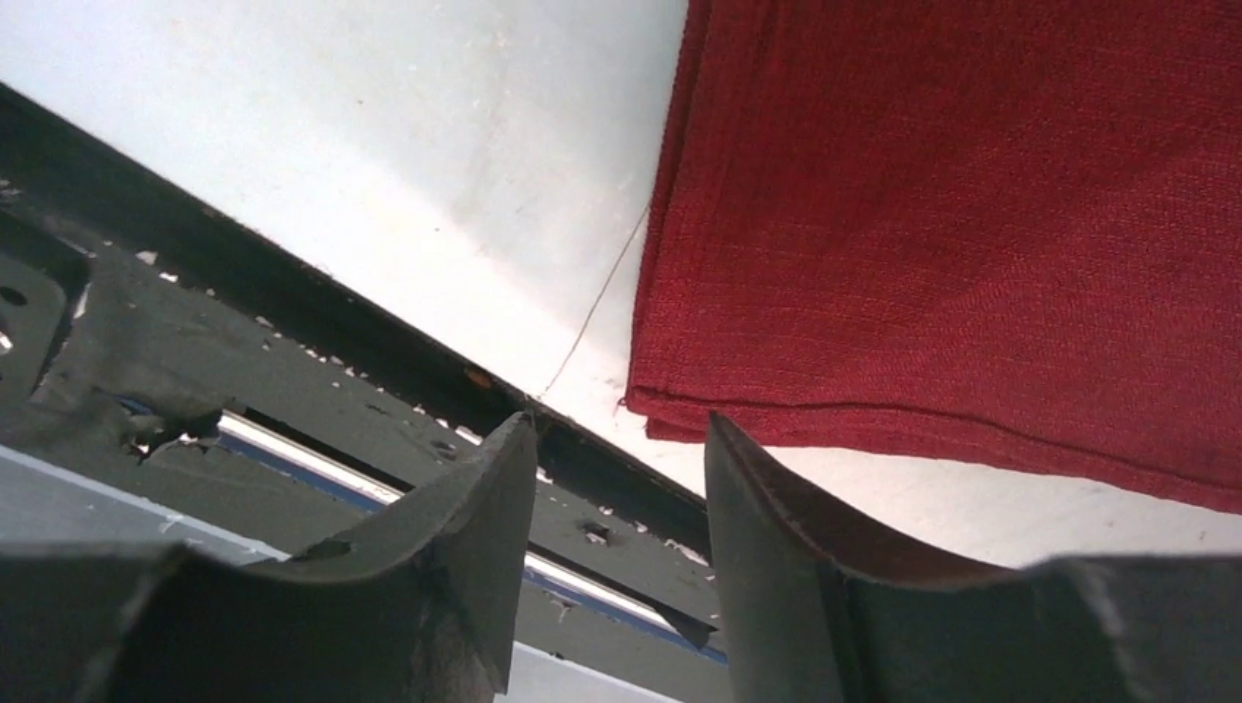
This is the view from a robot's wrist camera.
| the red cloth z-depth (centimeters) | 14.1 |
